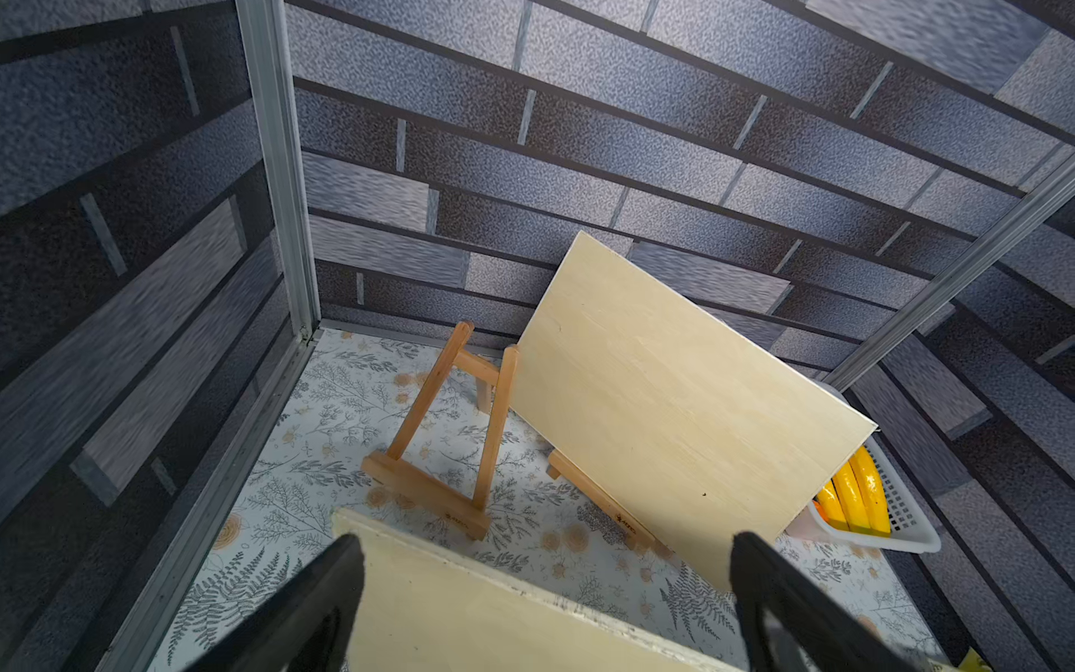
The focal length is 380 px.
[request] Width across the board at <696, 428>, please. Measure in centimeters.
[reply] Best guess: 29.3 cm.
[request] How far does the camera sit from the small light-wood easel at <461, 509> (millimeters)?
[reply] The small light-wood easel at <461, 509> sits about 510 mm away.
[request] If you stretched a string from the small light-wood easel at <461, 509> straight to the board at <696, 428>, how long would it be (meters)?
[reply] Looks like 0.342 m.
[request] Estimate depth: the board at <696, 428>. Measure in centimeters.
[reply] Looks like 53.3 cm.
